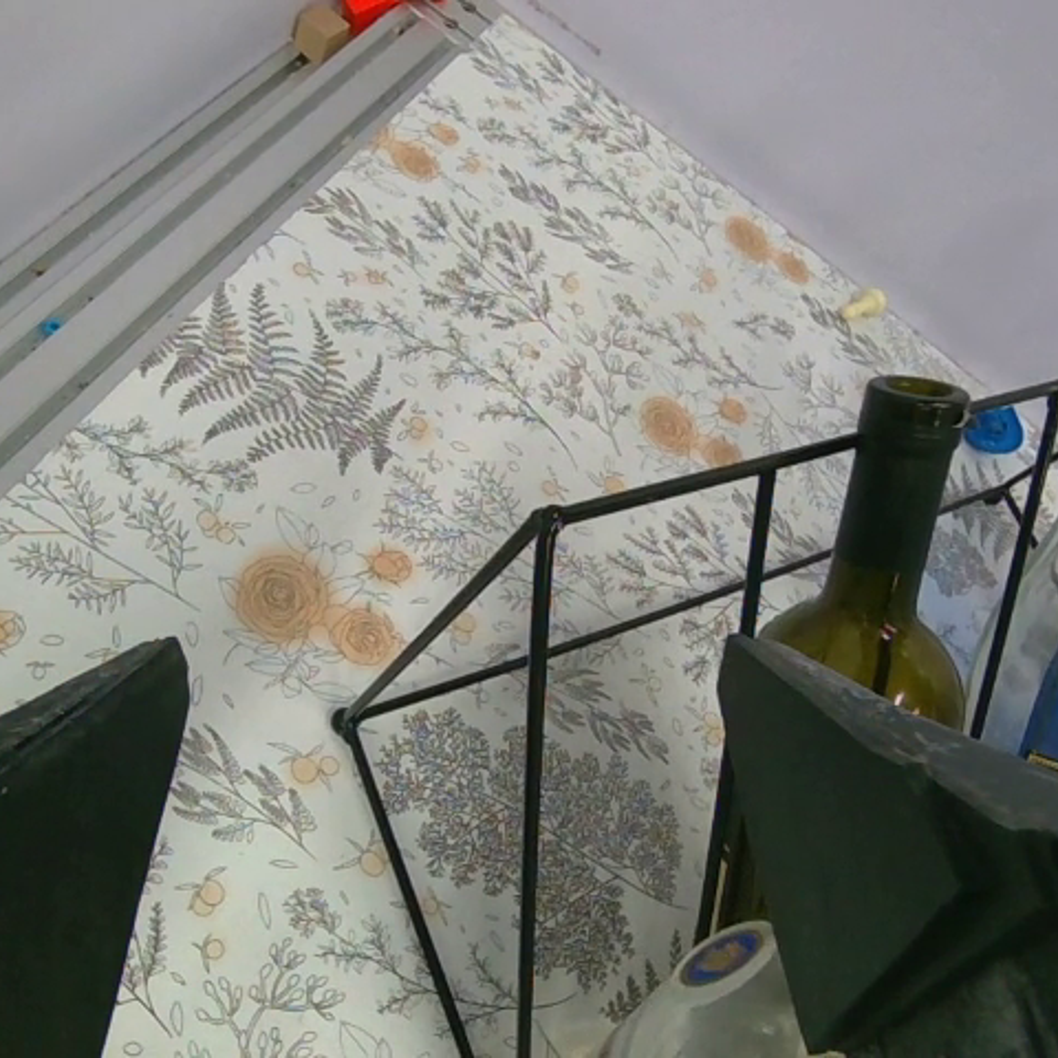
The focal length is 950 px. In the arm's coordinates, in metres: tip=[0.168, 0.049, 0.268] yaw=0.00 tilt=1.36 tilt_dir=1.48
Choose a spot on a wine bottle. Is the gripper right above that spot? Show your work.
Wine bottle: at (858, 629)
Where the gripper would land: (199, 873)
Error right in the picture ~ 0.175 m
Error up in the picture ~ 0.063 m
Picture right, in the arm's axes = (cos(yaw), sin(yaw)) = (cos(0.00), sin(0.00)) = (1.000, 0.000)
Picture up, in the arm's axes = (-sin(yaw), cos(yaw)) = (0.000, 1.000)
Move = error right * picture right + error up * picture up = 0.175 * (1.000, 0.000) + 0.063 * (0.000, 1.000) = (0.175, 0.063) m
New position = tip + move = (0.168, 0.049) + (0.175, 0.063) = (0.343, 0.112) m
Length of the move = sqrt(0.175**2 + 0.063**2) = 0.186 m
Lined up (within 0.02 m)? 0.186 >= 0.02, so no
